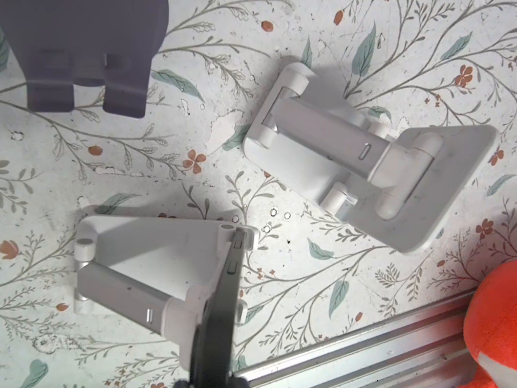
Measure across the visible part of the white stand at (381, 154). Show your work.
True span ≈ 11.2 cm
Edge pixels: (268, 94), (457, 195)
Apparent span = √((457 - 268)² + (195 - 94)²) = 214 px
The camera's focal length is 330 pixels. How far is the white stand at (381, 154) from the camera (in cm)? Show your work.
Distance = focal length · true span / apparent span = 330 · 11.2 / 214 = 17.3 cm
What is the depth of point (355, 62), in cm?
22.5
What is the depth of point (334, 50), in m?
0.22
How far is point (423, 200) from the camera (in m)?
0.15
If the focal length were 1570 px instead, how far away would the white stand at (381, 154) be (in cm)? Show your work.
Distance = focal length · true span / apparent span = 1570 · 11.2 / 214 = 82.2 cm
